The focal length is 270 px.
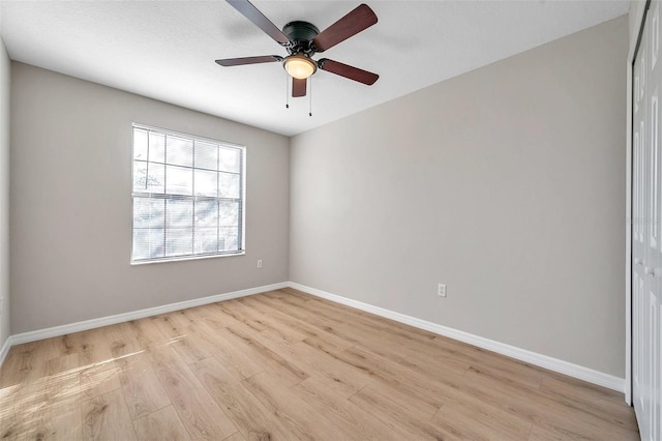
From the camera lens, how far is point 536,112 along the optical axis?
86.0 inches

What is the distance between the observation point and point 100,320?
2863 millimetres

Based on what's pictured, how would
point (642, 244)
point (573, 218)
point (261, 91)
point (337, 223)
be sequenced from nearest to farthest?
point (642, 244) < point (573, 218) < point (261, 91) < point (337, 223)

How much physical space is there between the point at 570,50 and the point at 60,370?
14.9 feet

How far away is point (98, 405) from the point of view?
1.68m

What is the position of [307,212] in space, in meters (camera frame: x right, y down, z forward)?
(-0.37, -0.12, 4.30)

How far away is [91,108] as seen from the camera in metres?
2.81

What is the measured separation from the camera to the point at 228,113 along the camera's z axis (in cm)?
363

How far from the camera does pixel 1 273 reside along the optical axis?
218cm

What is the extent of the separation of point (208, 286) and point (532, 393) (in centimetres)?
355

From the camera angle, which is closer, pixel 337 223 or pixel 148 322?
pixel 148 322

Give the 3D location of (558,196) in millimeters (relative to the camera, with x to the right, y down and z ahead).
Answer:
(1748, -187, 2094)

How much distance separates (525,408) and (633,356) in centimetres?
74

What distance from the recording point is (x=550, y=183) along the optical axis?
2123 millimetres

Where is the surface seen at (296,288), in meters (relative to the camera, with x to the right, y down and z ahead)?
(-0.57, 1.11, 4.45)

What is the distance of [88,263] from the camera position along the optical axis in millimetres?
2807

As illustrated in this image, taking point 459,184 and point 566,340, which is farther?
point 459,184

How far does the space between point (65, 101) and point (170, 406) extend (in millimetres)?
2995

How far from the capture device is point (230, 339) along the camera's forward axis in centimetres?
260

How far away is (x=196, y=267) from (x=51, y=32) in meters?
2.57

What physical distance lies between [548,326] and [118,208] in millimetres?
4238

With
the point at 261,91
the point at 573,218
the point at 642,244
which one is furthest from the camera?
the point at 261,91
